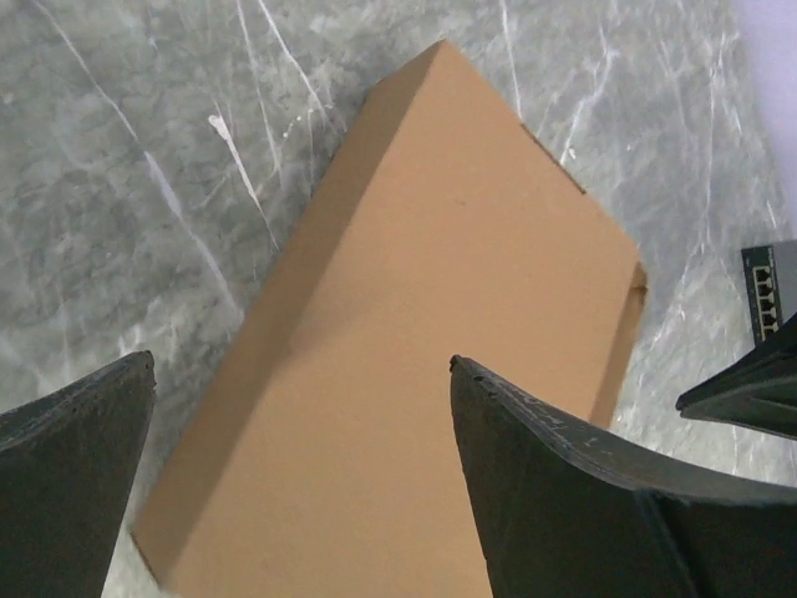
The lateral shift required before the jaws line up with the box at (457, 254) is 6.7 cm to the right.
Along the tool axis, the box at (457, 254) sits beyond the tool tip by 9.3 cm.
